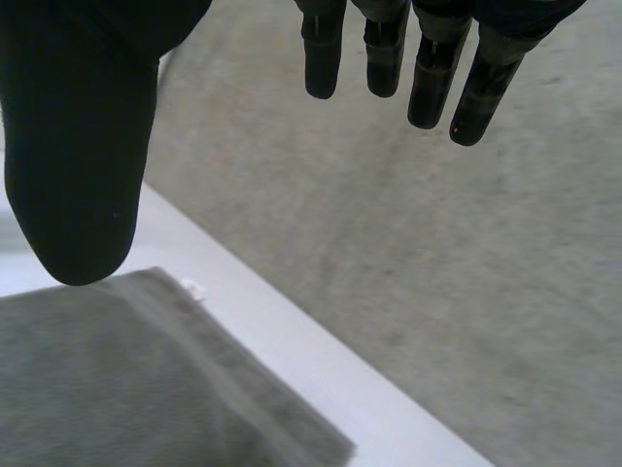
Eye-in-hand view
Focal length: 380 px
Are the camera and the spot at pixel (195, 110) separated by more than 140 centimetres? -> no
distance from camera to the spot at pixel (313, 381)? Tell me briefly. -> About 60.7 centimetres.
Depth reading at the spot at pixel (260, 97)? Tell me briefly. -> 82.0 centimetres.
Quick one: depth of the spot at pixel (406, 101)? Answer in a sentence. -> I'd say 69.0 centimetres.
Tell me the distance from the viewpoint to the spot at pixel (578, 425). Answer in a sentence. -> It's roughly 59.0 centimetres from the lens.
